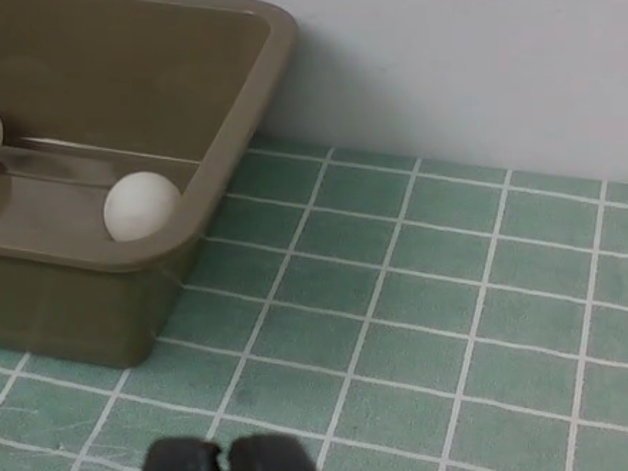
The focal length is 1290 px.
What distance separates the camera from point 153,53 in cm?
69.2

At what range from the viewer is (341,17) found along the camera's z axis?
2.283ft

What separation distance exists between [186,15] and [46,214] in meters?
0.129

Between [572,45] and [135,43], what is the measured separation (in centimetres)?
22.8

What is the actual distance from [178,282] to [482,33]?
21.3 cm

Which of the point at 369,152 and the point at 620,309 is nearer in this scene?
the point at 620,309

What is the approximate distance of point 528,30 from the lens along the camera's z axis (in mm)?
678

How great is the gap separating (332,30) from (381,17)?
1.11 inches

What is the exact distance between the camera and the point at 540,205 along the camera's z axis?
69.8 cm

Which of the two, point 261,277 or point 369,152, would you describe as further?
point 369,152

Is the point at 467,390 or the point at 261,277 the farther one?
the point at 261,277

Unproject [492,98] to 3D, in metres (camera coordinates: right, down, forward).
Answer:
(0.095, -0.074, 0.706)

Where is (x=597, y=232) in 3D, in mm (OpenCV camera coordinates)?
(143, -2, 679)

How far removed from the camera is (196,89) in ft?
2.292

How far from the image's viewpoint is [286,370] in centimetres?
59.1

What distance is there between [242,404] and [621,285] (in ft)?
0.652

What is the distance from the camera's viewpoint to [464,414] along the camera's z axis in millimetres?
572

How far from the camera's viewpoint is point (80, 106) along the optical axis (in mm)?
721

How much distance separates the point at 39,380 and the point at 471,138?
0.921 feet

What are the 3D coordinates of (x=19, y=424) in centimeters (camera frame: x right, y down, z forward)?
(-12.8, 8.3, 56.0)

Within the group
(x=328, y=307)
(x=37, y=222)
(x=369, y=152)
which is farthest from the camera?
(x=369, y=152)

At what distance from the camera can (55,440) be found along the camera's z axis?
55.2 centimetres

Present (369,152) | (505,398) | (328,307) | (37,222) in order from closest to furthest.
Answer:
(505,398) → (328,307) → (37,222) → (369,152)
